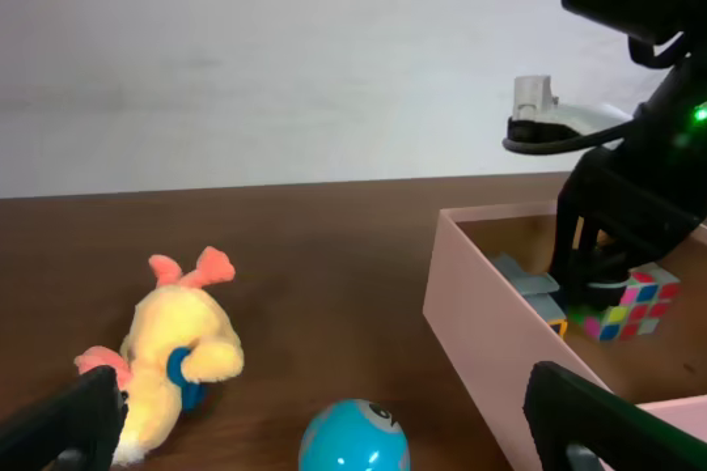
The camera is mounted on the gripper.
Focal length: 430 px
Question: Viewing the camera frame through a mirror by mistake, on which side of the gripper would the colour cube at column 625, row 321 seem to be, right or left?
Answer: Left

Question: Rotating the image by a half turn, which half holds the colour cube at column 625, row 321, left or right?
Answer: Left

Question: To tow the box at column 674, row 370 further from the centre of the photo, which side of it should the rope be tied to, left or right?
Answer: Right

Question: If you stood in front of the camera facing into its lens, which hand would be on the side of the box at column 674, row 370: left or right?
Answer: Left

